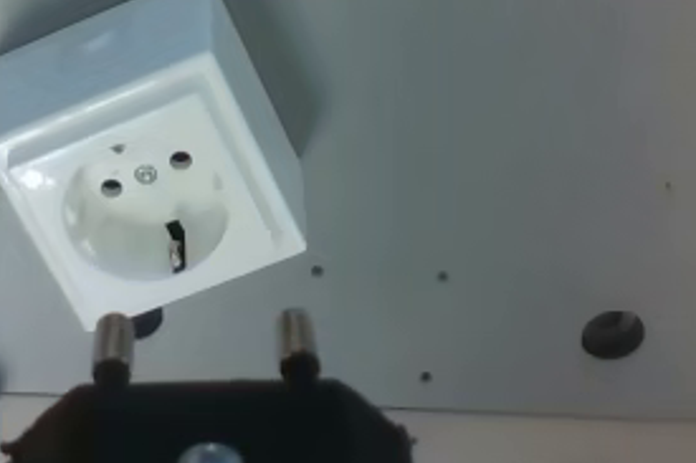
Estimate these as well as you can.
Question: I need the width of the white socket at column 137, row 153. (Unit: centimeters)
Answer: around 7.0 centimeters

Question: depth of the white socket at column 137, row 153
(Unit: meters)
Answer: around 0.376 meters

